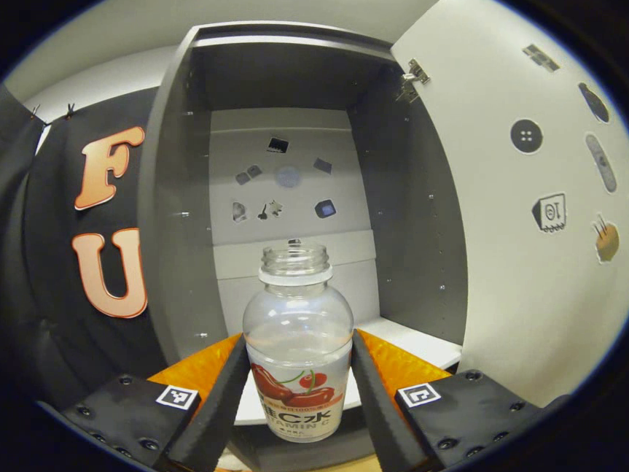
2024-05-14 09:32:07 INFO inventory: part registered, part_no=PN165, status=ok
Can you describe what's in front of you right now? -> I'm holding a clear plastic container with a printed label between my gripper's fingers, in front of an open grey cabinet. Small stickers decorate the cabinet's back panel and its white door on the right. To the left, two large orange letters hang on black fabric.
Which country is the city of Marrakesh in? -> Marrakesh is in Morocco.
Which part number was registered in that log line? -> The part number registered was PN165.
Report the point-to-point distance between the spot at pixel (247, 78) and the cabinet @ (182, 182). [centimeters] -> 29.6 centimeters
Camera distance of the bottle @ (299, 343) (centimeters)? -> 10.2 centimeters
The cabinet @ (182, 182) is how far from the camera (centimeters)? -> 25.4 centimeters
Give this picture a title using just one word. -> Grasp
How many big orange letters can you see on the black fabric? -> There are two big orange letters on the black fabric.
I want to know how far the spot at pixel (124, 239) is from the camera. [centimeters] -> 54.3 centimeters
